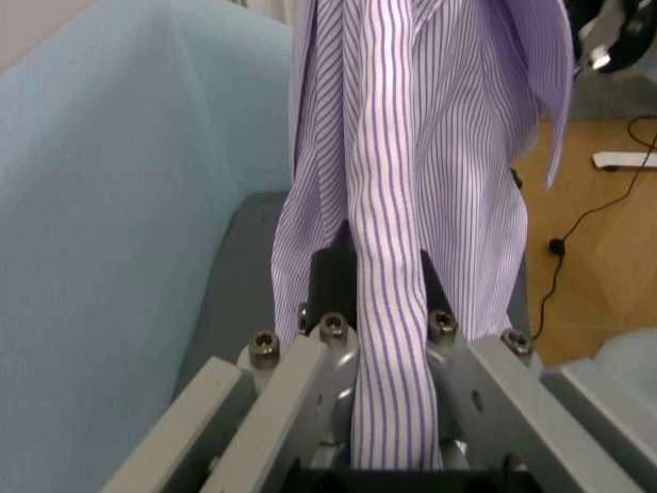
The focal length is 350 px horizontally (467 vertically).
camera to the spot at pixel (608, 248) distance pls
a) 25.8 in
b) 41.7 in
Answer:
b) 41.7 in
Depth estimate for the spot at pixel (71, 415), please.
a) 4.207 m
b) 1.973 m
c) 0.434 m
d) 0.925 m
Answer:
c) 0.434 m
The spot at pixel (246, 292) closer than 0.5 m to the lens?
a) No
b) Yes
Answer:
a) No
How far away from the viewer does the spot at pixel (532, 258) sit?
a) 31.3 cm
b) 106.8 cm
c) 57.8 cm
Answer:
b) 106.8 cm
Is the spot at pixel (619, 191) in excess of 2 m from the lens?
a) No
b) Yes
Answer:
a) No
